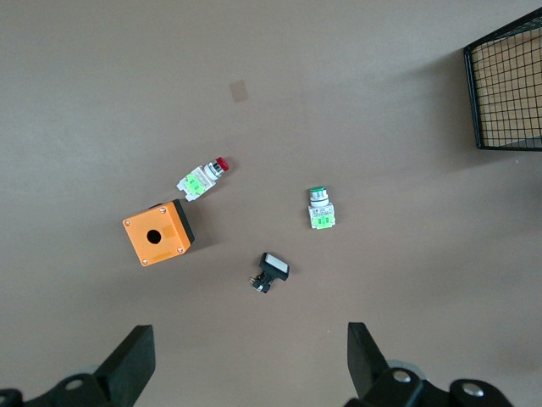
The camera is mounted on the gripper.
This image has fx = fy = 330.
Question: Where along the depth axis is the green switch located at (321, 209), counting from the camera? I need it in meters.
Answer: 0.510 meters

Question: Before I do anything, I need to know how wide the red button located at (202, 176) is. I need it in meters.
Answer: 0.037 meters

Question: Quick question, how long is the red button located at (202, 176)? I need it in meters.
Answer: 0.082 meters

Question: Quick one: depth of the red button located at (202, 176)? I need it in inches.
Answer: 19.7 inches

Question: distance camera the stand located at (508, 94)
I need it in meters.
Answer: 0.471 meters

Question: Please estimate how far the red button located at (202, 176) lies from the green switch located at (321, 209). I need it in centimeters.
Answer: 18.9 centimeters

